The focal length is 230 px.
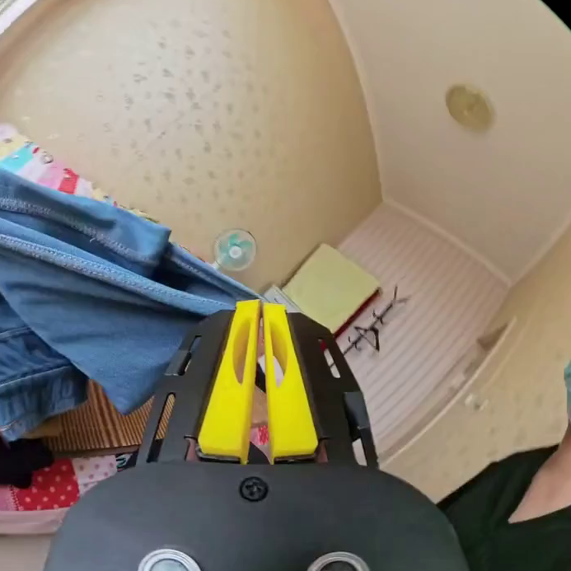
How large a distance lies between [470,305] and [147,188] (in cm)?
434.5

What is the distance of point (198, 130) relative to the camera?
5.347 ft

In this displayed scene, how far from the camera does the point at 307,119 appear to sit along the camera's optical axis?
219.5 centimetres

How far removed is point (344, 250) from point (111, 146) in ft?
11.804

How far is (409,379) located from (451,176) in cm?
287.7

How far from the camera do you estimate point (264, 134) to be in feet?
6.655

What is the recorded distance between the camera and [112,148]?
1.263m

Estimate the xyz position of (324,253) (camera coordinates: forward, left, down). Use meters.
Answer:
(3.711, -0.622, -0.515)

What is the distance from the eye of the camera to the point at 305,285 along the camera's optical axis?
11.869 feet

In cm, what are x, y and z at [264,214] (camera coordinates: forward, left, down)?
(269.1, 23.4, -83.7)

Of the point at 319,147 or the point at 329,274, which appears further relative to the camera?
the point at 329,274

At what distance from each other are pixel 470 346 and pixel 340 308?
2.113m

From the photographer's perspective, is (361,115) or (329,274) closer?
(361,115)

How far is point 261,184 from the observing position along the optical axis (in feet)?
7.829

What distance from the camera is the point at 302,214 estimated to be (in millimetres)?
3114

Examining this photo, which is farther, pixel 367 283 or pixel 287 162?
pixel 367 283

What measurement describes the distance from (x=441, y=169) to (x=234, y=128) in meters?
2.662

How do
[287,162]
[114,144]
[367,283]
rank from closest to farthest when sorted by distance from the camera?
1. [114,144]
2. [287,162]
3. [367,283]

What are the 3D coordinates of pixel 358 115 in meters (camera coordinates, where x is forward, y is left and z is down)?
(2.555, -0.986, -2.231)

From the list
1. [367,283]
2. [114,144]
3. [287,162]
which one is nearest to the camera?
[114,144]

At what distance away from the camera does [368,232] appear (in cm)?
398.0

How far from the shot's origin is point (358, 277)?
11.145 ft

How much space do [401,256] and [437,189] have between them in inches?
48.11
